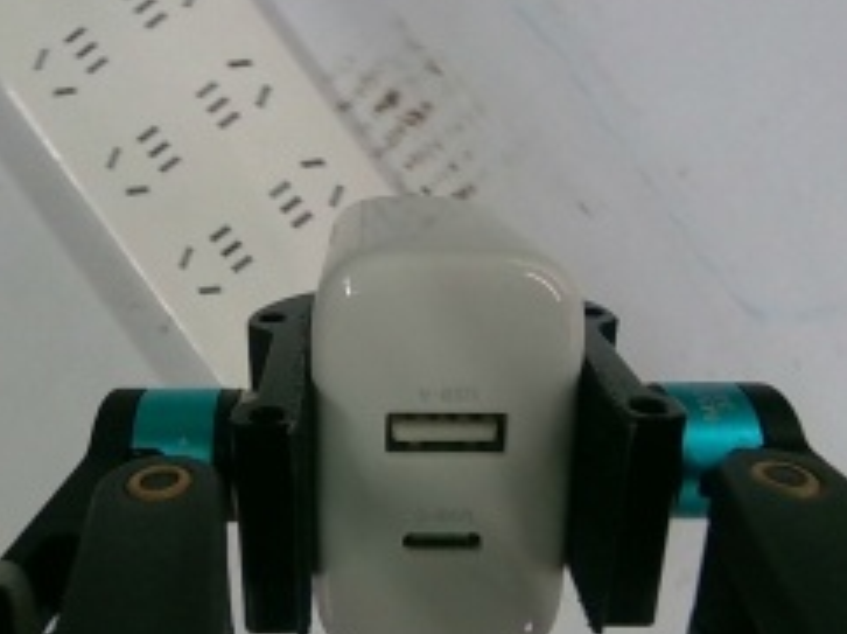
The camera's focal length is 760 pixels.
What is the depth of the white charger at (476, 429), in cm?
8.7
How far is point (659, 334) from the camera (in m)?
0.285
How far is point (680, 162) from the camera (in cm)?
28.3
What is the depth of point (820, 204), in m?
0.283
